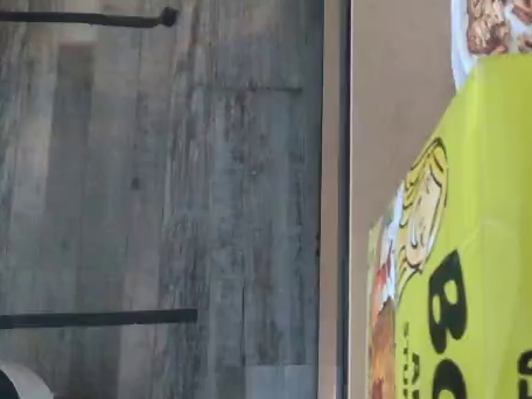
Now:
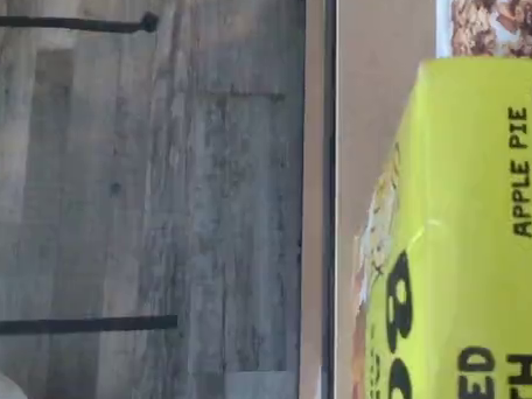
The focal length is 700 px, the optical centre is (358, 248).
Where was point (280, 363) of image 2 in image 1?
[299, 357]
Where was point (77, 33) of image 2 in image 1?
[97, 28]
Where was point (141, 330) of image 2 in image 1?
[162, 324]
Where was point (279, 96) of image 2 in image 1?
[297, 90]
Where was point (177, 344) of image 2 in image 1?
[198, 338]
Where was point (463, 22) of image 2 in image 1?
[478, 15]
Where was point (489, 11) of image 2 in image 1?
[504, 2]
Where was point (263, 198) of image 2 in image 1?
[281, 193]
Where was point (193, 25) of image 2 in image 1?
[212, 19]
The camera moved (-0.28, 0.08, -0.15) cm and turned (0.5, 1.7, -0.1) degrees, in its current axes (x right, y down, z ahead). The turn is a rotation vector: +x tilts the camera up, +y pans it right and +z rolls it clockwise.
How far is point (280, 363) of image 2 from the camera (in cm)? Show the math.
Match in image 1: (299, 357)
Lens distortion: small
With the camera's turn undone = (299, 357) rotated by (-0.5, -1.7, 0.1) degrees = (278, 363)
Parallax in x = 278 - 280 = -2 px, too small to triangulate
Depth ≈ 100.2 cm
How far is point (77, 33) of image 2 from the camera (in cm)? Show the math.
Match in image 1: (97, 28)
Lens distortion: small
With the camera's turn undone = (97, 28) rotated by (-0.5, -1.7, 0.1) degrees = (74, 32)
Parallax in x = 74 - 77 = -3 px, too small to triangulate
Depth ≈ 109.5 cm
